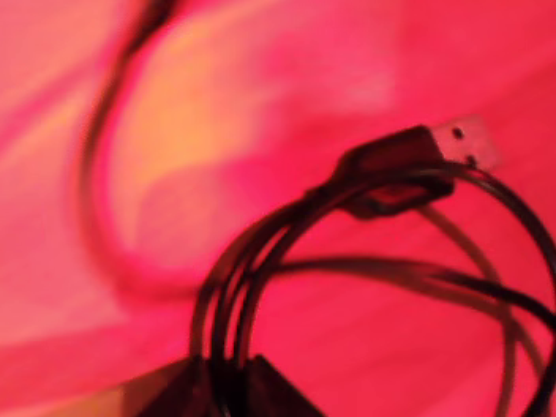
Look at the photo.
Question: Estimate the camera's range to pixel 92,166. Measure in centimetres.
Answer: 13.9 centimetres

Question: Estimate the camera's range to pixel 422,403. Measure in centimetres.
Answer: 15.8 centimetres

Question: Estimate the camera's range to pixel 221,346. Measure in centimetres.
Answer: 13.9 centimetres

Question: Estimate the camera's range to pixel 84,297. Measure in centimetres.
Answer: 13.8 centimetres

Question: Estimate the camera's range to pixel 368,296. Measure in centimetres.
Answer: 15.5 centimetres

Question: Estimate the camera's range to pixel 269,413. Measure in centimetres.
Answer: 10.7 centimetres

